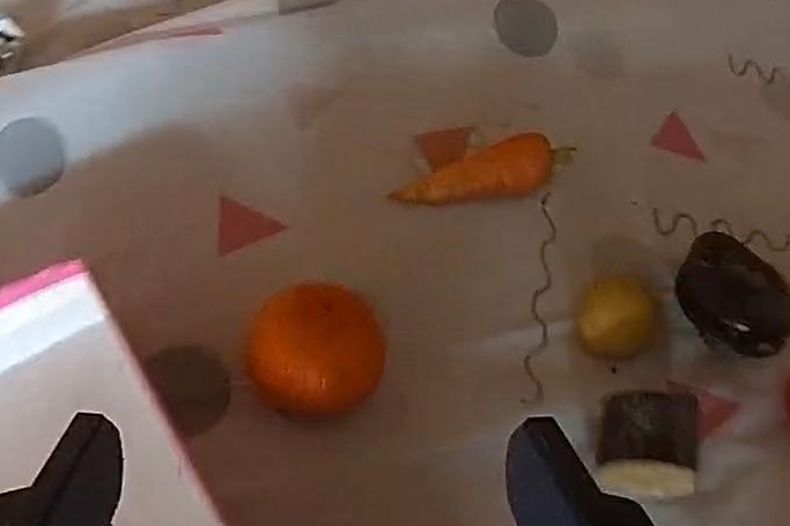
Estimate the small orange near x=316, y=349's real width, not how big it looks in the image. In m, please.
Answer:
Probably around 0.039 meters.
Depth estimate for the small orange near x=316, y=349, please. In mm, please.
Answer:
The small orange near x=316, y=349 sits about 187 millimeters away.
